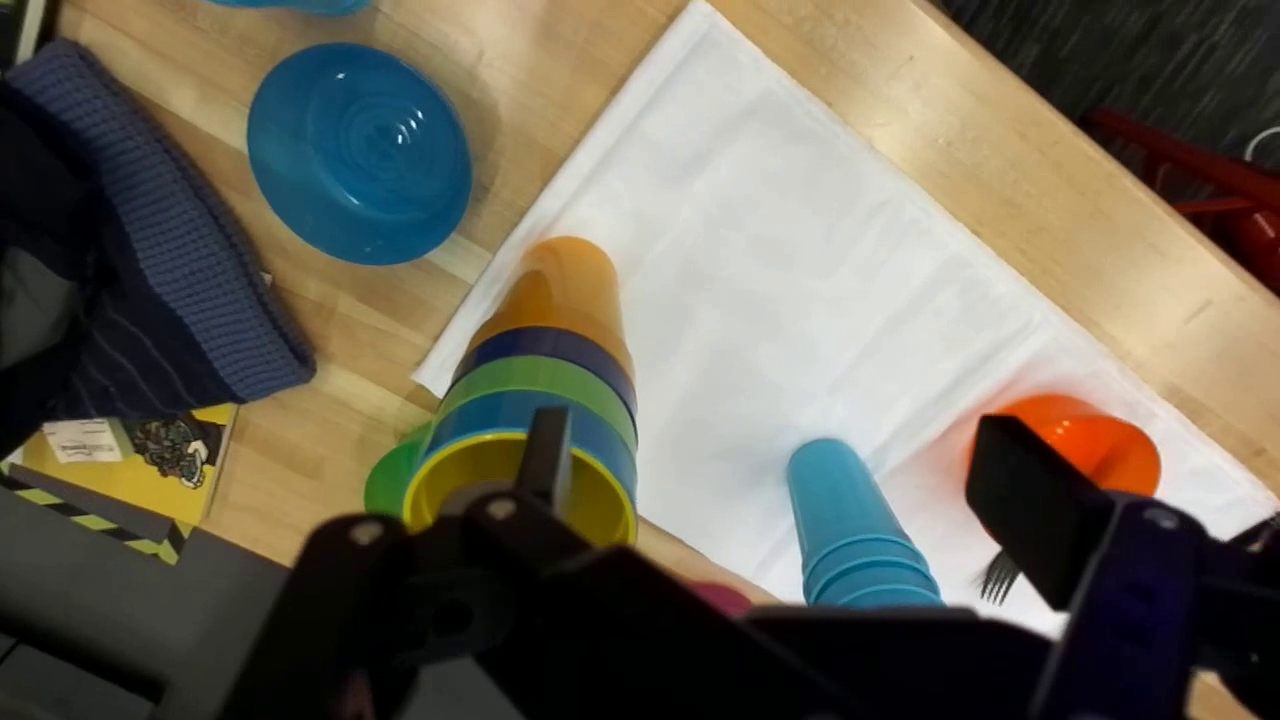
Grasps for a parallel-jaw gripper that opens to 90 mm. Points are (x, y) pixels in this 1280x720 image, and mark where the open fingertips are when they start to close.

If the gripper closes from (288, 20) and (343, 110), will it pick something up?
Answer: Yes

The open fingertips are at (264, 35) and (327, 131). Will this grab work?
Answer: Yes

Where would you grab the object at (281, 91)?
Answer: [[291, 37], [335, 96]]

